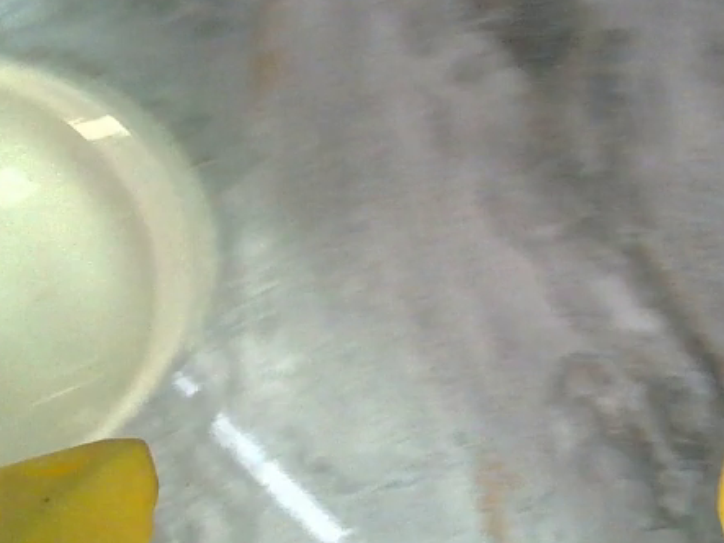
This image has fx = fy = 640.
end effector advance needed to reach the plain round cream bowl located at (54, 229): 0.145m.
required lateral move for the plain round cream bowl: Left.
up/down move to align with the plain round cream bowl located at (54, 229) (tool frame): Down: 0.029m.
